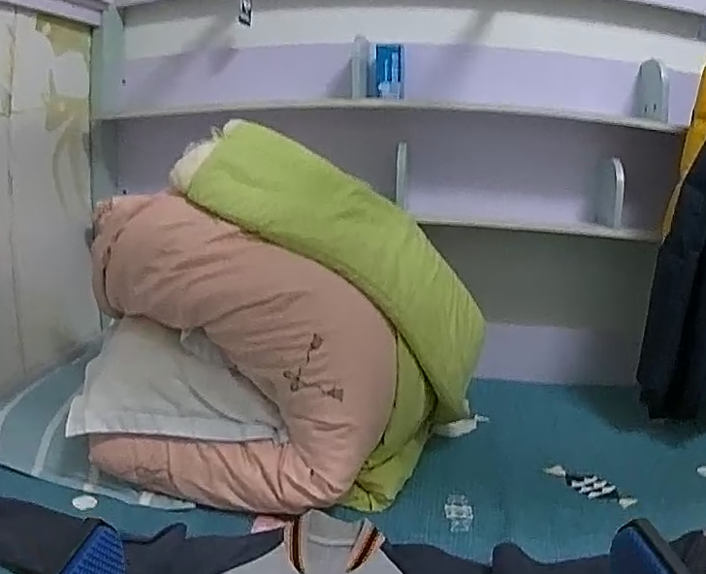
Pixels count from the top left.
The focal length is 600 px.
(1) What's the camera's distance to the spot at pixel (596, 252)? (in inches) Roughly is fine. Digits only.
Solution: 52
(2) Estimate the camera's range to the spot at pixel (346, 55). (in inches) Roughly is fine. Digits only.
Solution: 52
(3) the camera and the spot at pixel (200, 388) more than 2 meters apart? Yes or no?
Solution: no
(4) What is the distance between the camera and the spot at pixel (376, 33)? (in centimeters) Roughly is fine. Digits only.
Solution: 131
